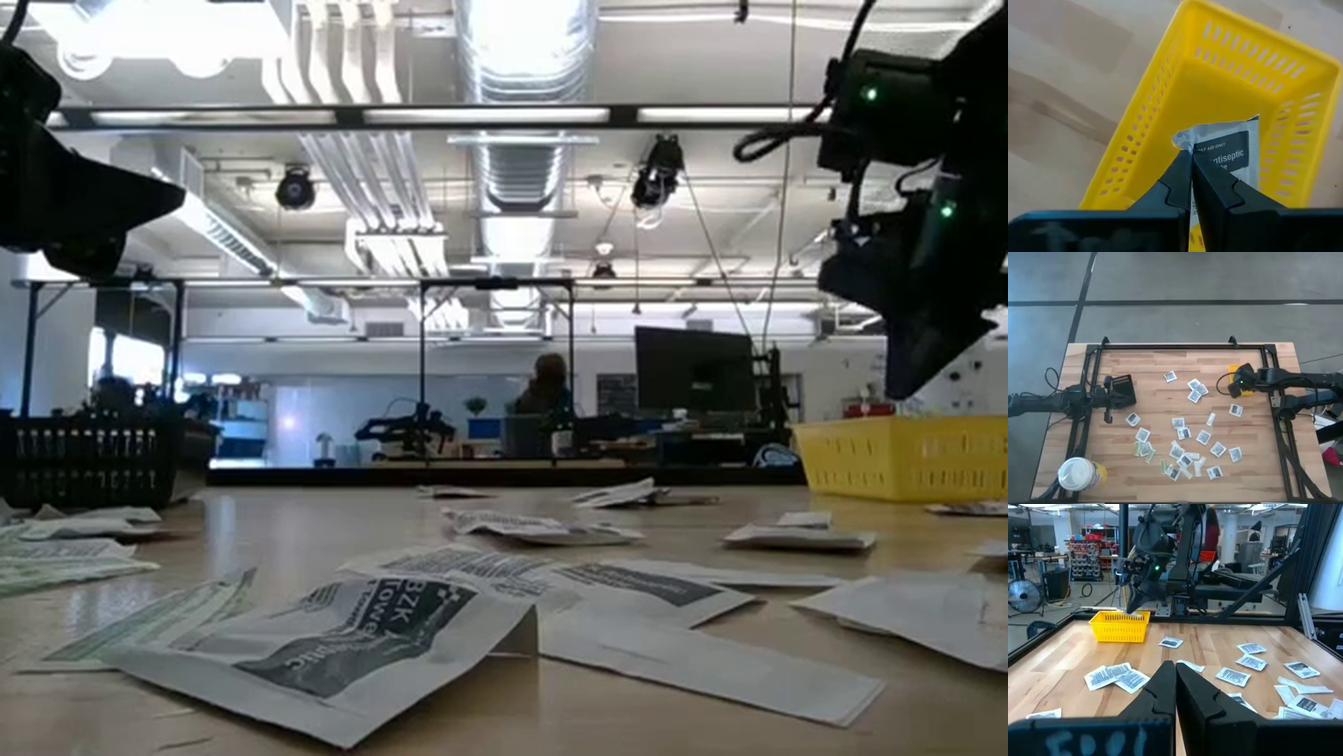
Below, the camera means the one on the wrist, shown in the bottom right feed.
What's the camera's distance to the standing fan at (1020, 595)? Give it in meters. Close to 2.66 meters.
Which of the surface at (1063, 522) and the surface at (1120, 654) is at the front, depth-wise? Closer: the surface at (1120, 654)
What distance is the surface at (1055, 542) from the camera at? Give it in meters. I'd estimate 3.66 meters.
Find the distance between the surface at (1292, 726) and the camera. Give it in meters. The surface at (1292, 726) sits about 0.04 meters away.
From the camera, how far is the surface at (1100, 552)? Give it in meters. 3.78 meters or so.
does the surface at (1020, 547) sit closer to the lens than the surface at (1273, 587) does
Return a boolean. false
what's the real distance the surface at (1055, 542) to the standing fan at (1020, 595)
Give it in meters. Best guess: 1.45 meters.
